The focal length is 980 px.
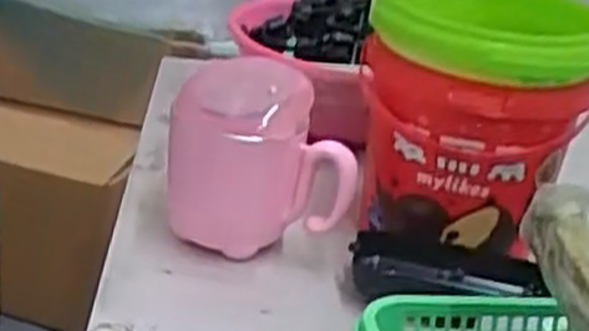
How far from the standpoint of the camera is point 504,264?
556 millimetres

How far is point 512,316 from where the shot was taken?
44.5cm

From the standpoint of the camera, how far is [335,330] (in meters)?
0.503

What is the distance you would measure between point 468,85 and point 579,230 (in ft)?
0.584

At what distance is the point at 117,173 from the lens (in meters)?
1.488

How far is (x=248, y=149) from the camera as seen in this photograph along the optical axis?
0.523 meters

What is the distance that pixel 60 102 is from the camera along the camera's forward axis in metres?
1.709

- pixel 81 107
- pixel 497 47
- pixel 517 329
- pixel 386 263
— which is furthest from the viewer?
pixel 81 107

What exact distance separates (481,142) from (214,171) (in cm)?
14.5

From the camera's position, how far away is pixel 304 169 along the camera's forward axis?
1.754 ft

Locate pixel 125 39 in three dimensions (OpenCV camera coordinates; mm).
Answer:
(-225, -168, 1286)

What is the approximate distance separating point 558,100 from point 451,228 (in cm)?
9.1

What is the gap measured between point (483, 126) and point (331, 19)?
0.782 feet

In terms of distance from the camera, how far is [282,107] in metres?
0.525

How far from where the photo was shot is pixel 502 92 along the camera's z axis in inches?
20.09

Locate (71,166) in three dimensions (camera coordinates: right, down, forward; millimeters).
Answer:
(-353, 1, 1529)

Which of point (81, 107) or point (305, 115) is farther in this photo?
point (81, 107)

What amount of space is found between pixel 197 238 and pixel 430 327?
0.610ft

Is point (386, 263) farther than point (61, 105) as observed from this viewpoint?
No

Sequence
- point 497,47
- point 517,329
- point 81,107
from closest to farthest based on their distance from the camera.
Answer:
point 517,329, point 497,47, point 81,107

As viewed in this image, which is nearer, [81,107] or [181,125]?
[181,125]

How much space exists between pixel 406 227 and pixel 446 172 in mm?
47

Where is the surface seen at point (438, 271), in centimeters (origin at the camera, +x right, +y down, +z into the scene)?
(8.2, 6.1, 56.2)
